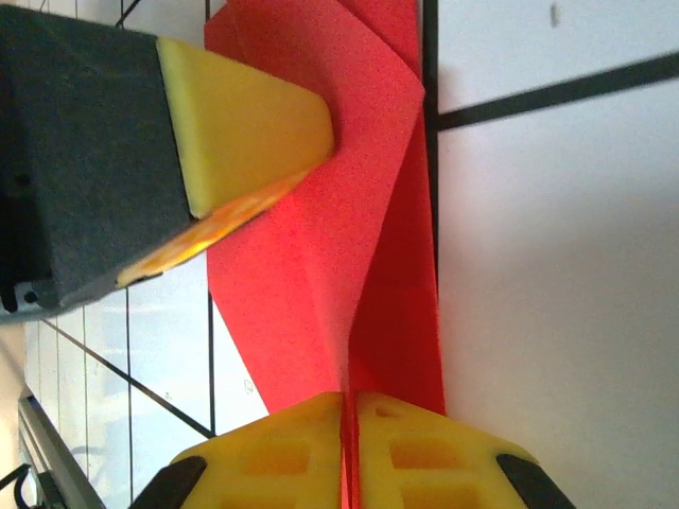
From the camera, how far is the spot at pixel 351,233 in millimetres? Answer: 101 mm.
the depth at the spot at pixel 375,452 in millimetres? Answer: 65 mm.
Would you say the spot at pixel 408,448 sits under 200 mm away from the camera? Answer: Yes.
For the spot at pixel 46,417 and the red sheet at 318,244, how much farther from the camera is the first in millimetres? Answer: 348 mm.
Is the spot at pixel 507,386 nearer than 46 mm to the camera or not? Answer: No.
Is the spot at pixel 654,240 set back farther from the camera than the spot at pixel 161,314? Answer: No.
